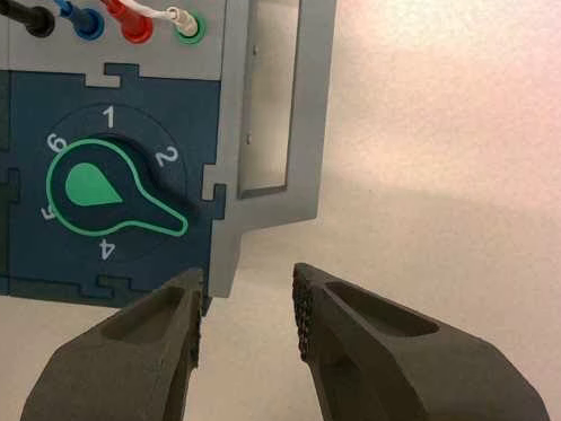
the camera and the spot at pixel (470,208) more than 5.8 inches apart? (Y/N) Y
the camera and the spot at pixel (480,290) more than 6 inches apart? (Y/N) Y
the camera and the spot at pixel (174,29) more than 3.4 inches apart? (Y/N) Y
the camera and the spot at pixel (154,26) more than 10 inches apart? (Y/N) N
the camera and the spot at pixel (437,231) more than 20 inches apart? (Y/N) N
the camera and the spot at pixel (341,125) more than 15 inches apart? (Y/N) N
